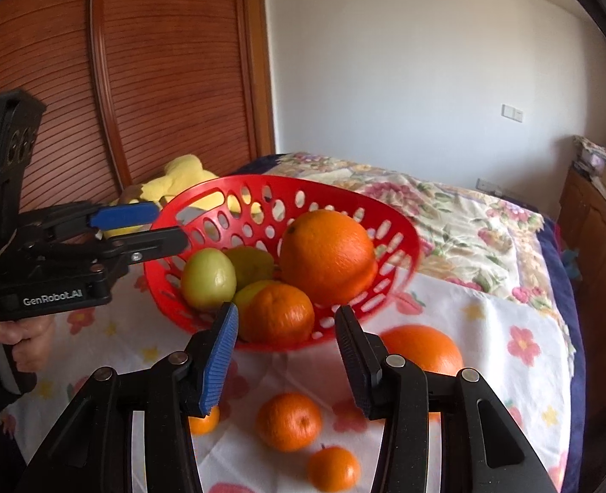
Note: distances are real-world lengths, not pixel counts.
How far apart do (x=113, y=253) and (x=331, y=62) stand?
2110 millimetres

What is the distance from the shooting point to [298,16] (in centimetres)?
147.9

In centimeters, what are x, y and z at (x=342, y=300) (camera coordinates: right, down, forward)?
(3.1, 4.2, 20.0)

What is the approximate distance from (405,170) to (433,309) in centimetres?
187.8

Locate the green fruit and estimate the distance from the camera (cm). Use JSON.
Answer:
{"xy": [208, 277], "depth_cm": 19.9}

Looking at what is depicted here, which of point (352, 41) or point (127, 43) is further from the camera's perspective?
point (352, 41)

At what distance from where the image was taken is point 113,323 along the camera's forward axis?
23.9 centimetres

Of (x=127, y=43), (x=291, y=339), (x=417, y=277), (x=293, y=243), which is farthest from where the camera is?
(x=127, y=43)

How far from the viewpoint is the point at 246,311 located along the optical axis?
168mm

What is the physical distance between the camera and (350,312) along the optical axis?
10.9 cm

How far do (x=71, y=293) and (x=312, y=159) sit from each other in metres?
1.332

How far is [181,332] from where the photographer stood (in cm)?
24.1

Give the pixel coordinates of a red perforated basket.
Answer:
[357,211]

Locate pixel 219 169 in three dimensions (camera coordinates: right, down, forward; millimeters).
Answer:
(-368, -344, 1087)

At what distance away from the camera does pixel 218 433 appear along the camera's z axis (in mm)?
161

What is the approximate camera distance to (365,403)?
6.9cm

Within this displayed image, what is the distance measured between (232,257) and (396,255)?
157 millimetres

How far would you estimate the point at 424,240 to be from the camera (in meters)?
0.804

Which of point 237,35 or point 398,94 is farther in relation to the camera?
point 398,94
